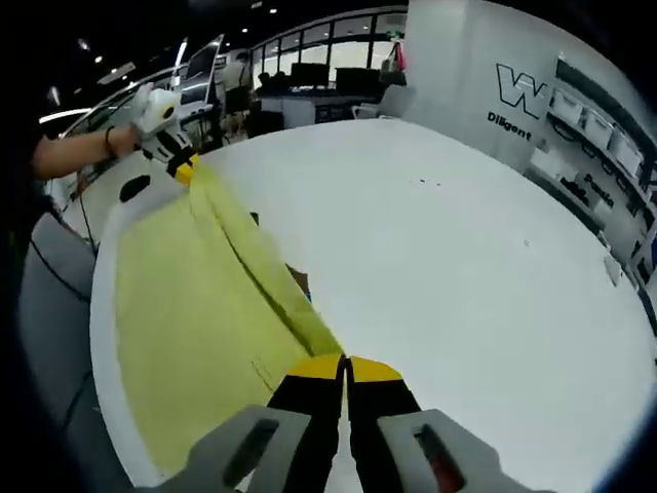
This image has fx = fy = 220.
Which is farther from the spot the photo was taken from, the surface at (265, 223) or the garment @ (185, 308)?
the surface at (265, 223)

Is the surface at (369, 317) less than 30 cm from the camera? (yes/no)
yes

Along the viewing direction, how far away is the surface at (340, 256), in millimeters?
about 222 mm

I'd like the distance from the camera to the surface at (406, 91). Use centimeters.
about 155.1 cm

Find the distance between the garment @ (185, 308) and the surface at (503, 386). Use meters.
about 0.299 m

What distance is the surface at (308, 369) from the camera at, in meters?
about 0.090 m

